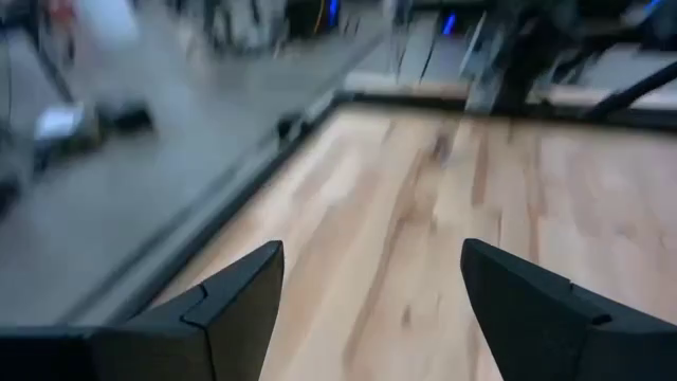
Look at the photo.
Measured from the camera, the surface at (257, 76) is 3979 millimeters away.
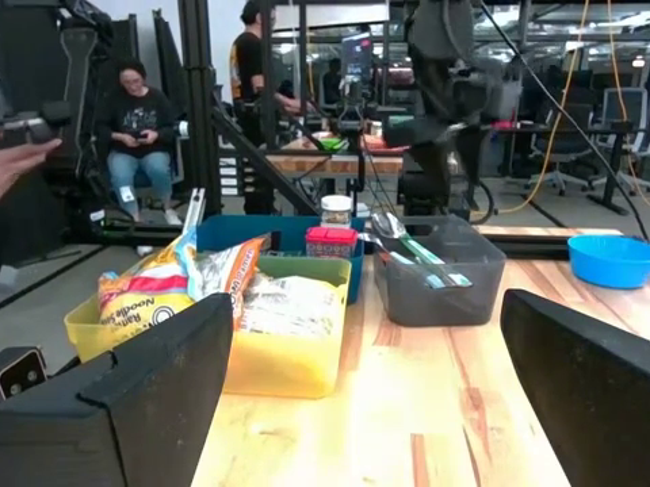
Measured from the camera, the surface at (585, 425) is 84 millimeters away.
